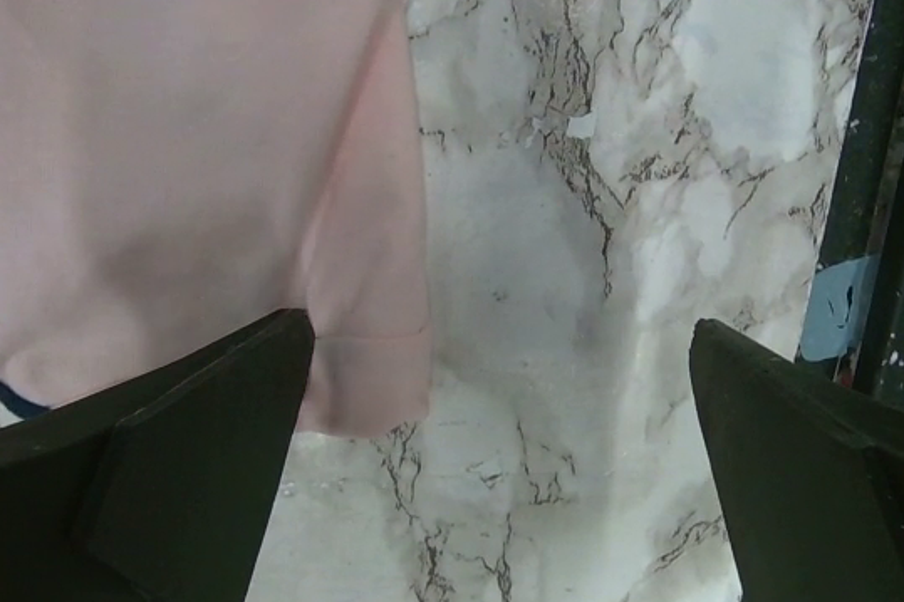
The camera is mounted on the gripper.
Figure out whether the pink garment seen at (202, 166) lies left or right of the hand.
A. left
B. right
A. left
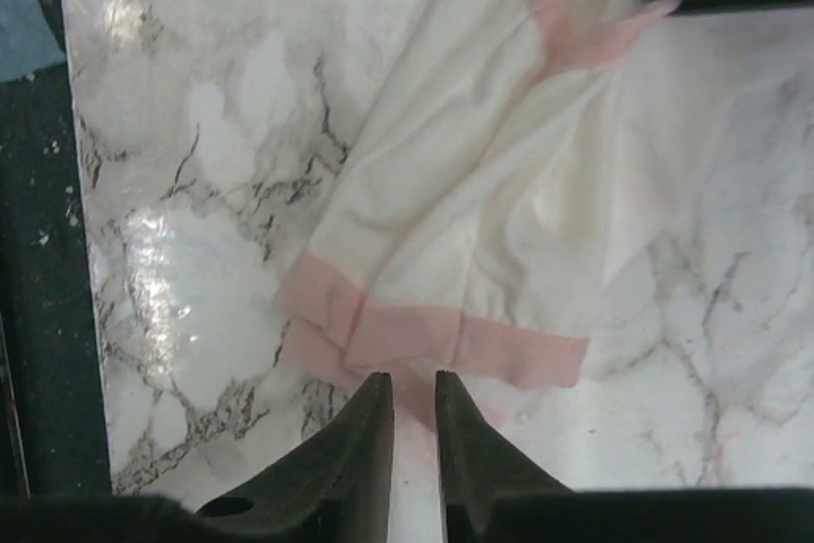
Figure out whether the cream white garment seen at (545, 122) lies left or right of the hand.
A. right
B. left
A. right
